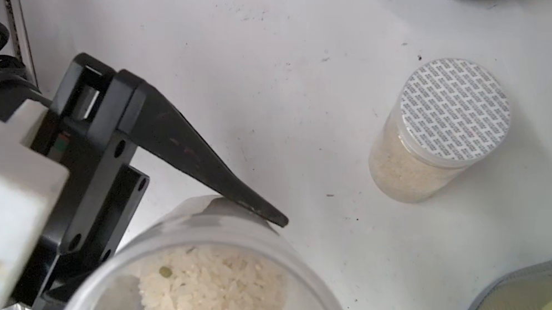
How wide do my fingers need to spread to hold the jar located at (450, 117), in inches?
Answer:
3.0
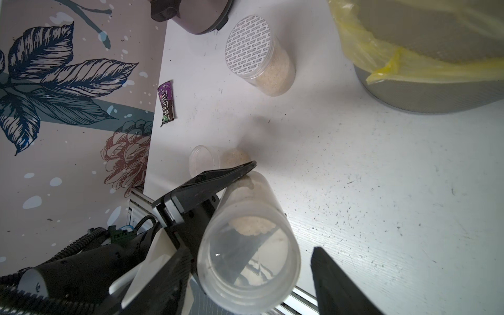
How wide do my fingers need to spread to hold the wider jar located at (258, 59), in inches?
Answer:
3.1
